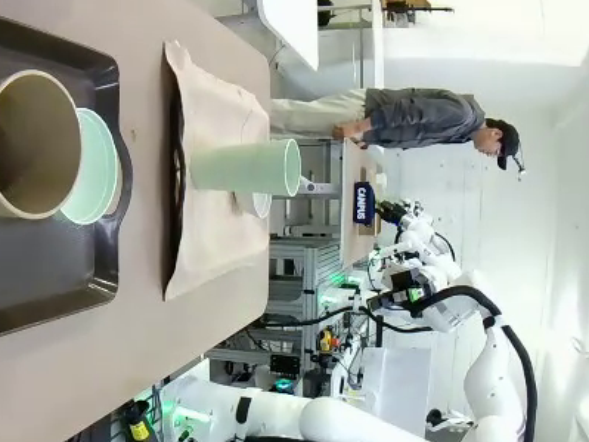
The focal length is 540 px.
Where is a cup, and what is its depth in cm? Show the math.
Location: (266, 167)
Endpoints: (245, 145), (245, 191)
Size in the image = 191 - 145 = 46 px
True size ~ 7.0 cm
Distance = focal length * true size / size in the image = 540 * 7.0 / 46 = 82.2 cm
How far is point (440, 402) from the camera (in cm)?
502.3
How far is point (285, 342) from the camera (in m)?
3.018
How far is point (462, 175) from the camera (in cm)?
511.3
